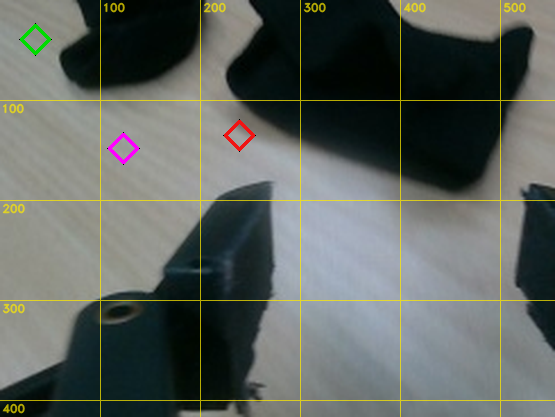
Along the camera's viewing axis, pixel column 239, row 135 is 213 millimetres out.
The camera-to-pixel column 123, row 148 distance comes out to 217 millimetres.
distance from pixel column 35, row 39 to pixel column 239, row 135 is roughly 138 millimetres
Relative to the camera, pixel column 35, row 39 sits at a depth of 275 millimetres.
